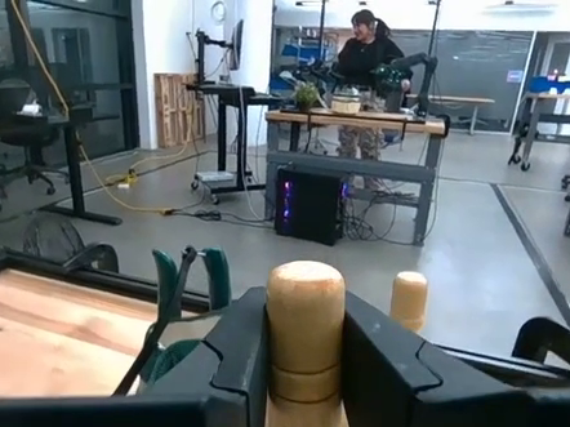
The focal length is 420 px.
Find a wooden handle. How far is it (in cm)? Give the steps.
Pixel: (408, 303)
Endpoints: (391, 298), (425, 302)
Span in pixels = sqrt((425 - 391)^2 + (302 - 298)^2) = 34 px
Physical span ≈ 1.6 cm
Depth = focal length * physical span / span in pixels = 420 * 1.6 / 34 = 19.8 cm
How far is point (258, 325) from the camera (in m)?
0.08
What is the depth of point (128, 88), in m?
4.99
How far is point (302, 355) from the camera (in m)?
0.09
